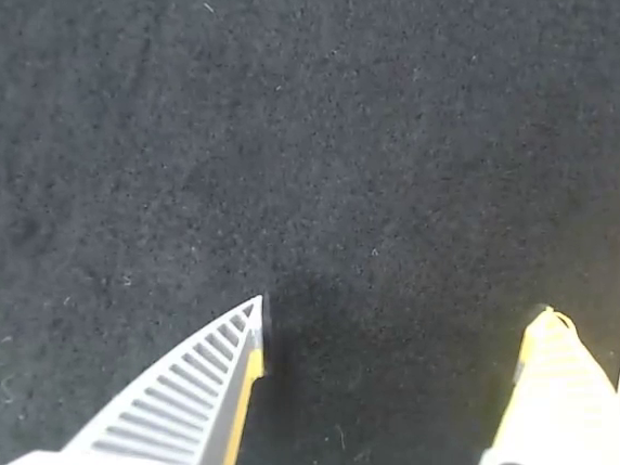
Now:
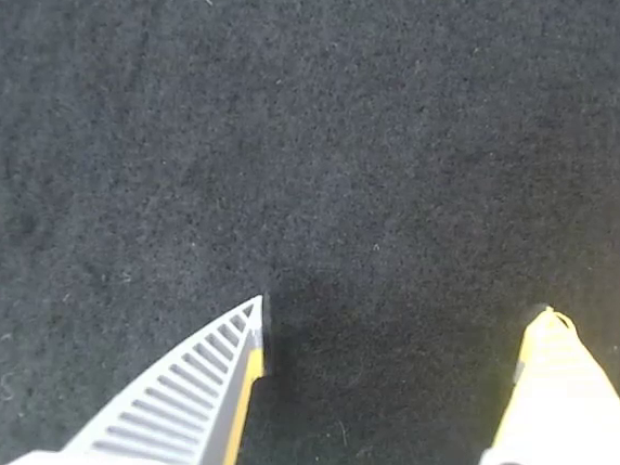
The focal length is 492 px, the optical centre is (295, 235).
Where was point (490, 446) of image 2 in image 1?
[490, 446]
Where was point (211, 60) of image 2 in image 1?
[213, 66]
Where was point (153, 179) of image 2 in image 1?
[154, 184]
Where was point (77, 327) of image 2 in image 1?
[78, 331]
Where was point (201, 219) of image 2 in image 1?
[201, 224]
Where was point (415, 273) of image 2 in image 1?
[413, 278]
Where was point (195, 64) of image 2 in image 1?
[196, 70]
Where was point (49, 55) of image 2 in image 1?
[52, 61]
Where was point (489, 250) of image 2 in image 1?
[486, 256]
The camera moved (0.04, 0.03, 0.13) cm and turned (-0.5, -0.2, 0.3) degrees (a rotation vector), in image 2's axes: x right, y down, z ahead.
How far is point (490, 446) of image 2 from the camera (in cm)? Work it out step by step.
Match in image 1: (490, 446)
Lens distortion: small
With the camera's turn undone = (490, 446) rotated by (0.5, 0.2, -0.3) degrees = (492, 440)
Disparity in y = 440 − 446 = -6 px, too small to triangulate
Depth ≈ 13.9 cm
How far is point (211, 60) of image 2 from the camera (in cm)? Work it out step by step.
Match in image 1: (213, 66)
Lens distortion: small
With the camera's turn undone = (213, 66) rotated by (0.5, 0.2, -0.3) degrees = (214, 62)
Disparity in x = 214 − 211 = 3 px, too small to triangulate
Depth ≈ 14.3 cm
